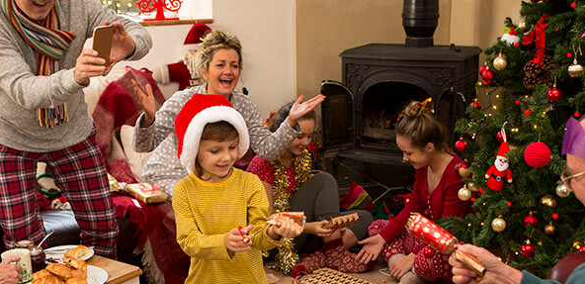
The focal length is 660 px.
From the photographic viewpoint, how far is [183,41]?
4.41 meters

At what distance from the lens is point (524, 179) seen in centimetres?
269

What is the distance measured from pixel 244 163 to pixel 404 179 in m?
1.28

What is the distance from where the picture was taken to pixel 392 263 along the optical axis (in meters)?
3.38

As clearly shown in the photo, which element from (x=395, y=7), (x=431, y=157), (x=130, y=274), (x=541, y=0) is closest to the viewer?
(x=130, y=274)

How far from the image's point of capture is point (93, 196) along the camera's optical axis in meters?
2.74

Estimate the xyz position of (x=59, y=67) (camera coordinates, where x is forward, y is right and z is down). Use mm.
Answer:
(2595, -918, -292)

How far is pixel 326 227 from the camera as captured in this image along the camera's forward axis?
2802 millimetres

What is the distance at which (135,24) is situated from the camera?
9.30 feet

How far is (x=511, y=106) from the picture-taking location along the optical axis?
2.80m

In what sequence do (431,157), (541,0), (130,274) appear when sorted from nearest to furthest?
(130,274), (541,0), (431,157)

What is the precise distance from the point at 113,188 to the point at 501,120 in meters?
1.91

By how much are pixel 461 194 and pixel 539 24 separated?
0.79 meters

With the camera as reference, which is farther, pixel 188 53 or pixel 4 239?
pixel 188 53

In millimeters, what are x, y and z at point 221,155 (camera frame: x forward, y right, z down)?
(2168, -232, 46)

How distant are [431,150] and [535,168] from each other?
2.15 ft

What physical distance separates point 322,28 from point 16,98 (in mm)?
2809

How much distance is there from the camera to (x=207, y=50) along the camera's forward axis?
3104 mm

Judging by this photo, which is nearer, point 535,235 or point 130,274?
point 130,274

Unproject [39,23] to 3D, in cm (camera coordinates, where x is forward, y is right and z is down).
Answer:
(249, -96, -45)

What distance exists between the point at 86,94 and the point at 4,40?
52.1 inches

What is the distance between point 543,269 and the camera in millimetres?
2710

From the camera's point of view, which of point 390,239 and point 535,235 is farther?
point 390,239
